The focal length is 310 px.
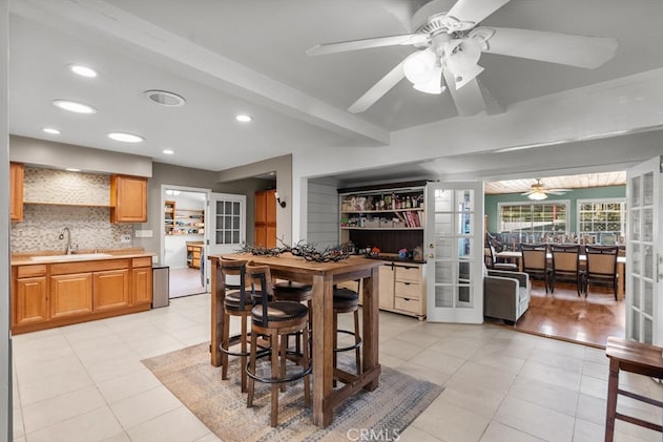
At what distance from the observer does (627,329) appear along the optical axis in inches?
130

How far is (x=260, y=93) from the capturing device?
2332mm

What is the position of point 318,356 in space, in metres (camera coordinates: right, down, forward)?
(-0.08, 0.89, 2.05)

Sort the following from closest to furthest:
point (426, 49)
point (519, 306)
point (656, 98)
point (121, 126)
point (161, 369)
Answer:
point (426, 49) < point (656, 98) < point (161, 369) < point (121, 126) < point (519, 306)

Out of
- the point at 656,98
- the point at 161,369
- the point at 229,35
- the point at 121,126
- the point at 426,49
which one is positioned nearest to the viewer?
the point at 426,49

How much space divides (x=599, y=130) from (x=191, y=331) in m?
4.56

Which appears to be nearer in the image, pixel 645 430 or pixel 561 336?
pixel 645 430

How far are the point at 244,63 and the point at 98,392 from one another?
2.73 m

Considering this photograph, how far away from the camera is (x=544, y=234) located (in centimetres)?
935

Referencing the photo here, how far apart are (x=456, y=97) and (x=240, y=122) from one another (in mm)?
2290

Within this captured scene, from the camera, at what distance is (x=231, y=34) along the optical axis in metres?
1.85

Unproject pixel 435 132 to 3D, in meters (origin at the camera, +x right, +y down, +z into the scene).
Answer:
(1.11, -0.94, 3.34)

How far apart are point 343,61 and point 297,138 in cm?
185

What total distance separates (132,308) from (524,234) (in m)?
10.3

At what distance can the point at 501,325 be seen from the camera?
4.12 meters

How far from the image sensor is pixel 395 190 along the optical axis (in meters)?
5.02

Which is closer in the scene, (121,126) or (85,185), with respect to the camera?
(121,126)

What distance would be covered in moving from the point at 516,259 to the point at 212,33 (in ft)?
26.2

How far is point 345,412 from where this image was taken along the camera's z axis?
2.20 meters

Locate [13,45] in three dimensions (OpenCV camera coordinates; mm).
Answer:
(-1932, -1065, 1893)

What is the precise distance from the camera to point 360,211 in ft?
17.6

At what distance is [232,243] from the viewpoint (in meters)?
6.46

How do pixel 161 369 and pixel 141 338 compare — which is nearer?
pixel 161 369
